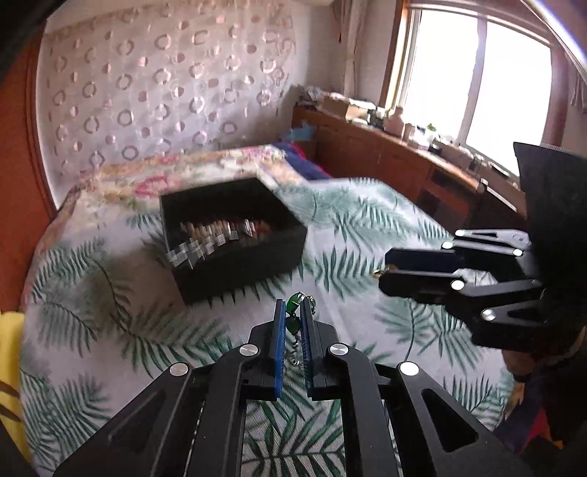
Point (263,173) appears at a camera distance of 110.2 cm.
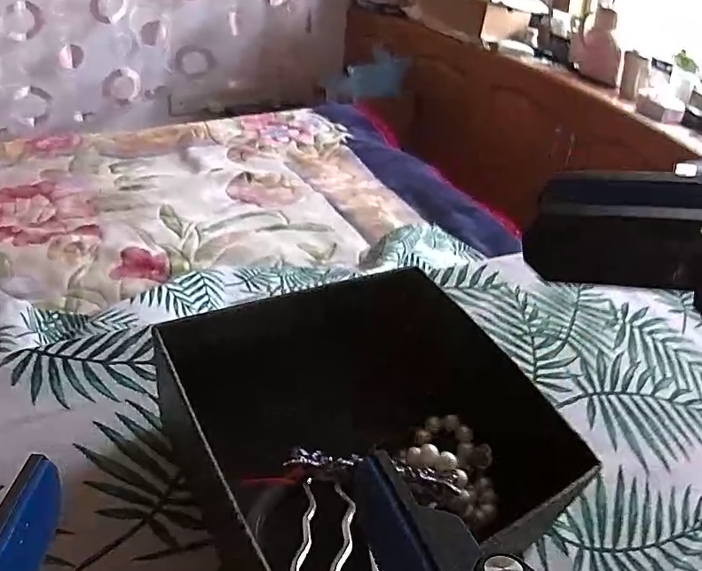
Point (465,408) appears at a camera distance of 23.4 cm.
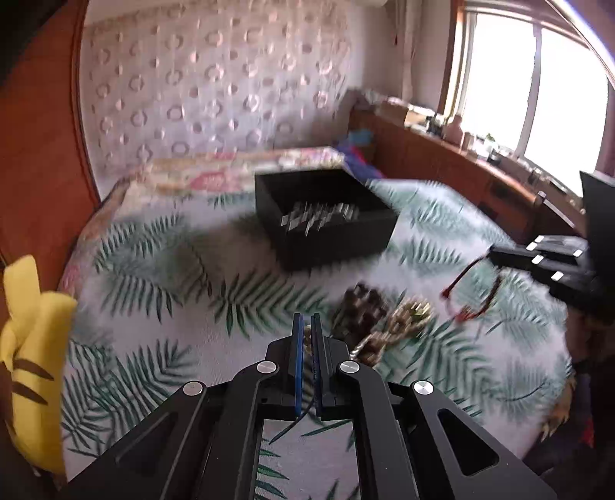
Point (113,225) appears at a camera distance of 27.3 cm.
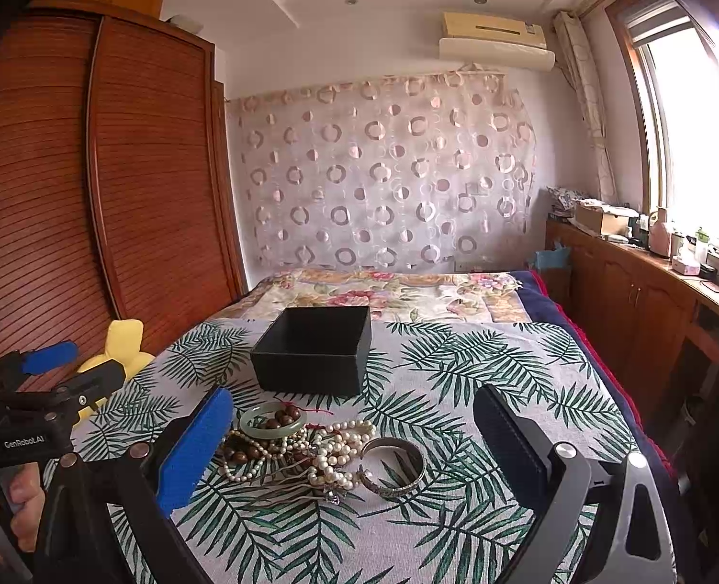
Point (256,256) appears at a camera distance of 241.3 cm.
